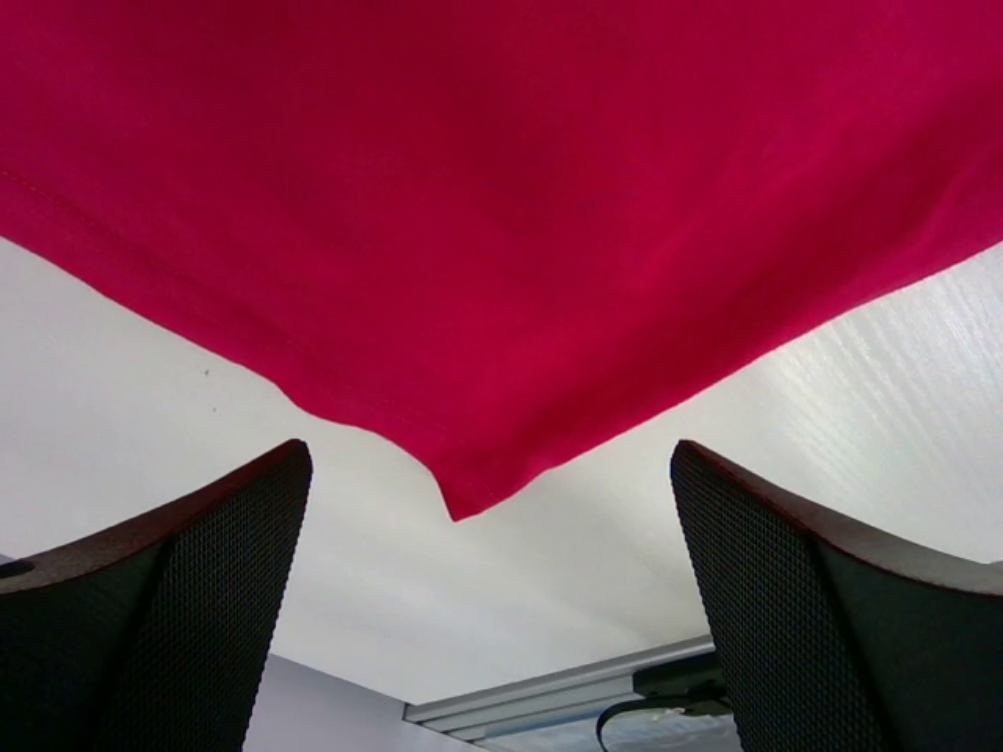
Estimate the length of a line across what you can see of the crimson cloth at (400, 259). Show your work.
True size: about 24.1 cm
Edges: (49, 259), (961, 259)
Size in pixels = 961 - 49 = 912 px
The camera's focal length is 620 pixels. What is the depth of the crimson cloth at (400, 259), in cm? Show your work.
Depth = focal length * true size / size in pixels = 620 * 24.1 / 912 = 16.4 cm
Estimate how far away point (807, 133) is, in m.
0.14
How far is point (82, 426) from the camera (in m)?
0.24
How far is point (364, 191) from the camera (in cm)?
15.6
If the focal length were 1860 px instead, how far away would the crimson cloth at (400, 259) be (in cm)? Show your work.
Depth = focal length * true size / size in pixels = 1860 * 24.1 / 912 = 49.2 cm
